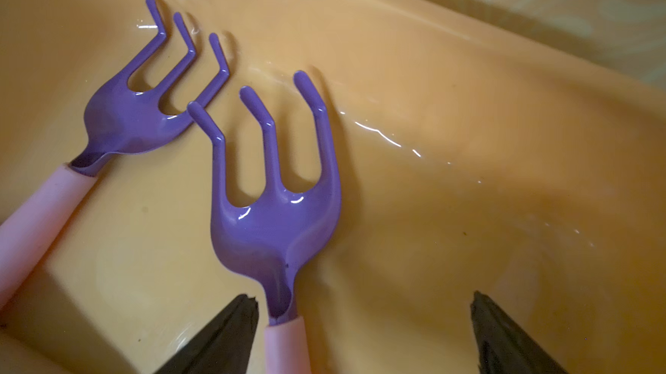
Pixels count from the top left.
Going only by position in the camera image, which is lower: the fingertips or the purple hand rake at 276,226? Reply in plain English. The fingertips are lower in the camera image.
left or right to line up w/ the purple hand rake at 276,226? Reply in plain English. With respect to the fingers, the purple hand rake at 276,226 is located on the left.
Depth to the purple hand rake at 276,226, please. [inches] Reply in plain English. In this image, the depth of the purple hand rake at 276,226 is roughly 5.5 inches.
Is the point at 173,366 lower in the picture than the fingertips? Yes.
